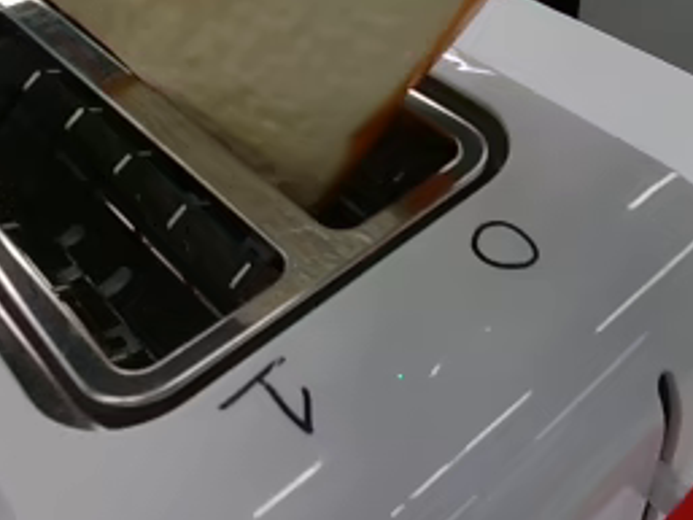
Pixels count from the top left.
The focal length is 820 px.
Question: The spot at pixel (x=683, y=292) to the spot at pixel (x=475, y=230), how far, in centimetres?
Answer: 4.0 centimetres

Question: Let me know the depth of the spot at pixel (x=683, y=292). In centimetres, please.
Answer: 15.2 centimetres

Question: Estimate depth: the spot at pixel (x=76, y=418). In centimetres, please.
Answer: 13.9 centimetres

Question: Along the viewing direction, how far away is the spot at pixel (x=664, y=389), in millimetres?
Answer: 148 millimetres

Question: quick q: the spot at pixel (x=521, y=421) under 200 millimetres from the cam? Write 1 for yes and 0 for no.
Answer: 1

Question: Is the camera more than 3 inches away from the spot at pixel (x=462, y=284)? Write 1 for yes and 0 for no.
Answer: 1

